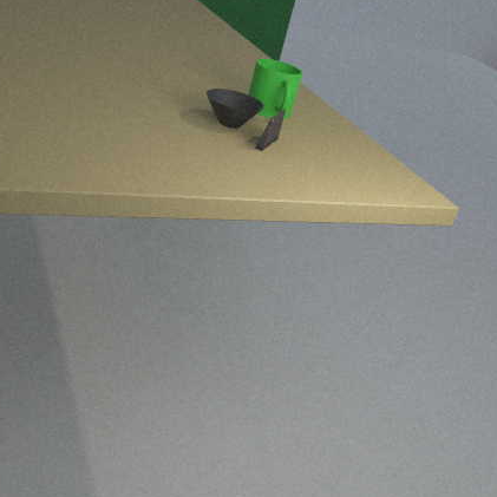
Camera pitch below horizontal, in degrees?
29
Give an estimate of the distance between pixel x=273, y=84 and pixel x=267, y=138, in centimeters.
15.0
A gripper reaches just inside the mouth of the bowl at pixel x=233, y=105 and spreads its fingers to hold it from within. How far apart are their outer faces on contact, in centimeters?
8.2
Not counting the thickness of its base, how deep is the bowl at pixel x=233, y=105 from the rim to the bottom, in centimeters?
3.0
